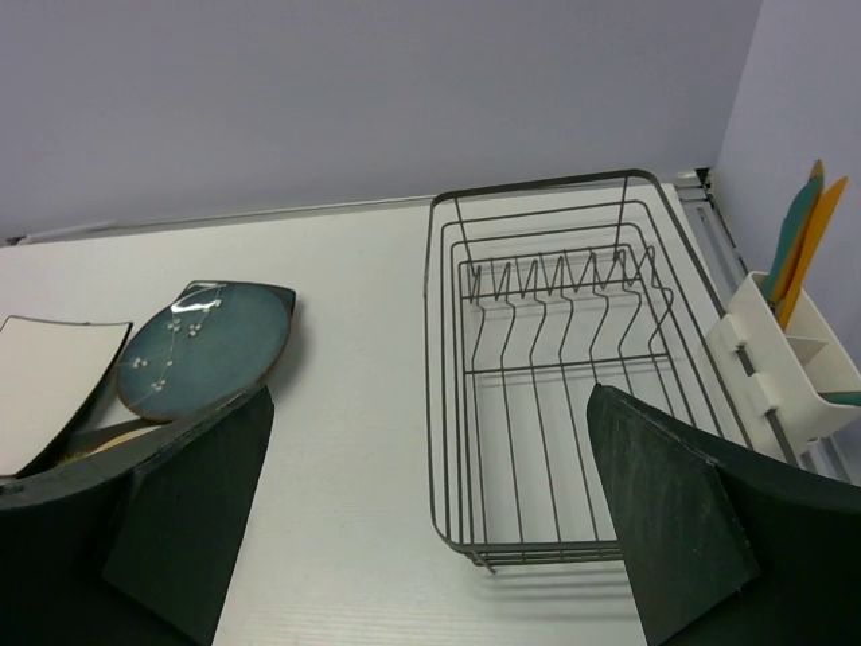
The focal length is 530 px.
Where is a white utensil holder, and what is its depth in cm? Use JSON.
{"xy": [784, 386], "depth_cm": 36.9}
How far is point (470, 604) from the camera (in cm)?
42.6
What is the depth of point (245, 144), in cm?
78.4
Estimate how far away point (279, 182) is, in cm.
83.3
